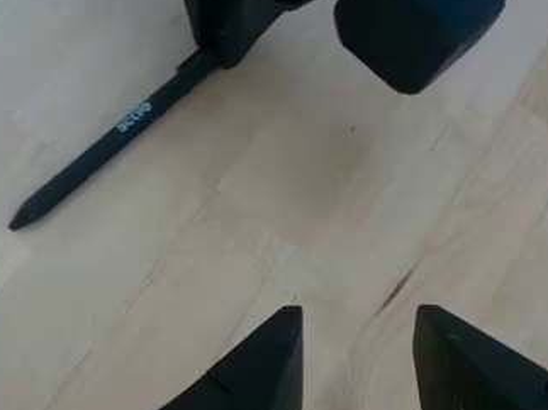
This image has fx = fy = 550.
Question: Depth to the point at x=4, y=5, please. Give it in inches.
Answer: 10.7 in

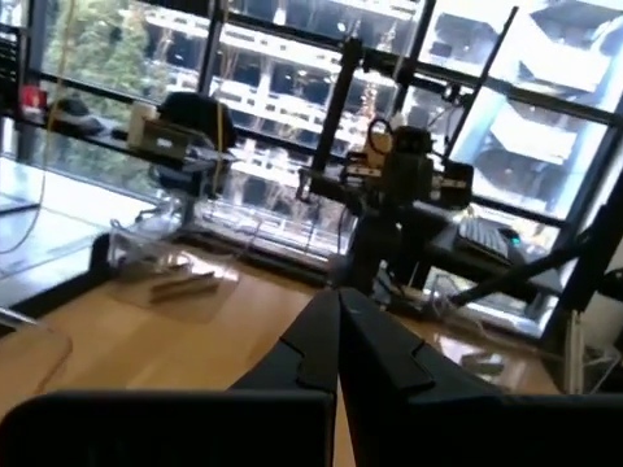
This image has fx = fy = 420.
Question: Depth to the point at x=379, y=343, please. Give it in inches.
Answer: 2.8 in

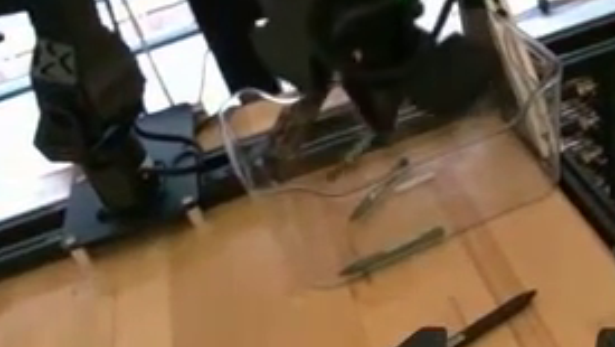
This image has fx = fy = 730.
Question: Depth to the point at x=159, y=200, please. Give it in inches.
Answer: 28.2 in

